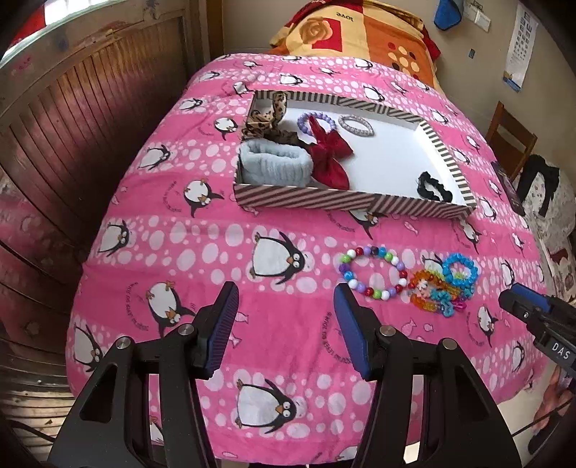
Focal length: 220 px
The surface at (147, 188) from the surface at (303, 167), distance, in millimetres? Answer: about 198 millimetres
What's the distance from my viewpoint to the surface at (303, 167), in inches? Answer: about 8.4 inches
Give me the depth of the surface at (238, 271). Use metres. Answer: about 0.204 metres
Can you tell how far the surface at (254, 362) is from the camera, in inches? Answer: about 6.5 inches
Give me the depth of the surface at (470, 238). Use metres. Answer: about 0.247 metres
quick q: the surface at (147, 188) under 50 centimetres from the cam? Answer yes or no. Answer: yes
